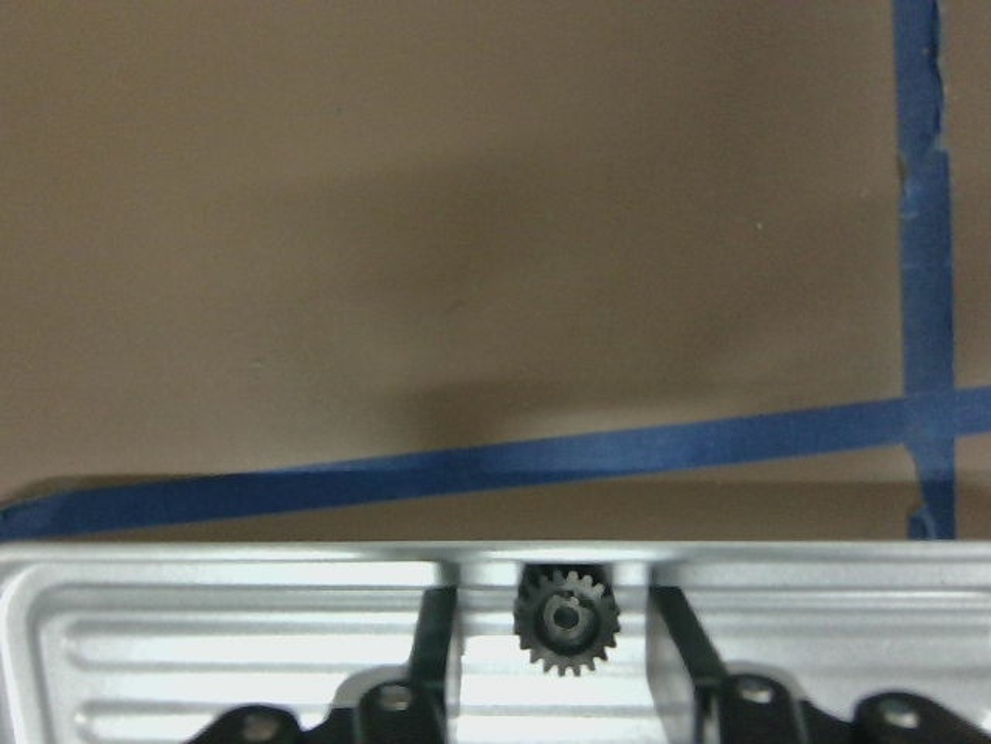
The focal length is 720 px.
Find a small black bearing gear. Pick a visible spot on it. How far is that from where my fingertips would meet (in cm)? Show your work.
Where the fingertips would meet: pixel (551, 631), depth ≈ 16.0 cm
Small black bearing gear: pixel (565, 613), depth ≈ 14.6 cm
Forward = object depth - fingertip depth = 14.6 - 16.0 = -1.4 cm
Right of the fingertips ≈ 0.2 cm
Down from the fingertips ≈ -0.9 cm
Distance = √(forward² + right² + down²) = √((-1.4)² + 0.2² + (-0.9)²) = 1.7 cm
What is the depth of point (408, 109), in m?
0.14
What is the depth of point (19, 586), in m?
0.16
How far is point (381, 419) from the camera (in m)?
0.15
